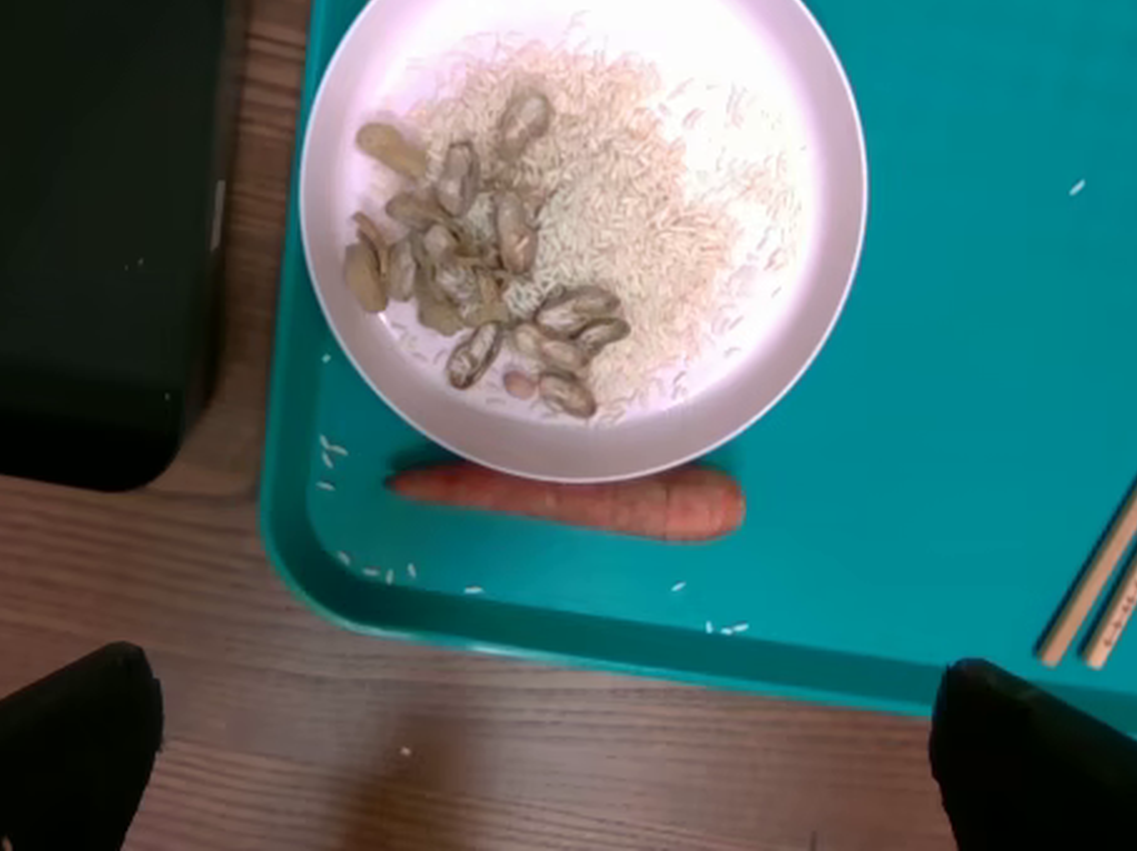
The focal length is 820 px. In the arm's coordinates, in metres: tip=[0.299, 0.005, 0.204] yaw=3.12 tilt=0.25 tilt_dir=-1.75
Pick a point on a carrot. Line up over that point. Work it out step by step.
Carrot: pixel (682, 504)
Spot straight below the gripper: (523, 380)
Offset right in the picture ≈ 0.056 m
Offset up in the picture ≈ -0.042 m
Picture right, in the arm's axes = (cos(yaw), sin(yaw)) = (cos(3.12), sin(3.12)) = (-1.000, 0.022)
Picture up, in the arm's axes = (-sin(yaw), cos(yaw)) = (-0.022, -1.000)
Move = offset right · picture right + offset up · picture up = 0.056 · (-1.000, 0.022) + (-0.042) · (-0.022, -1.000) = (-0.055, 0.043) m
Goal = tip + move = (0.299, 0.005) + (-0.055, 0.043) = (0.244, 0.048) m
Length of the move = √((-0.055)² + 0.043²) = 0.070 m
Lined up already (within 0.02 m)? 0.070 ≥ 0.02, so no
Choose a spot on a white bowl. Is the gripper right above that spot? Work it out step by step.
White bowl: pixel (692, 8)
Spot straight below the gripper: (523, 380)
Offset right in the picture ≈ 0.055 m
Offset up in the picture ≈ 0.125 m
Picture right, in the arm's axes = (cos(yaw), sin(yaw)) = (cos(3.12), sin(3.12)) = (-1.000, 0.022)
Picture up, in the arm's axes = (-sin(yaw), cos(yaw)) = (-0.022, -1.000)
Move = offset right · picture right + offset up · picture up = 0.055 · (-1.000, 0.022) + 0.125 · (-0.022, -1.000) = (-0.058, -0.124) m
Goal = tip + move = (0.299, 0.005) + (-0.058, -0.124) = (0.241, -0.119) m
Length of the move = √((-0.058)² + (-0.124)²) = 0.137 m
Lined up (within 0.02 m)? 0.137 ≥ 0.02, so no
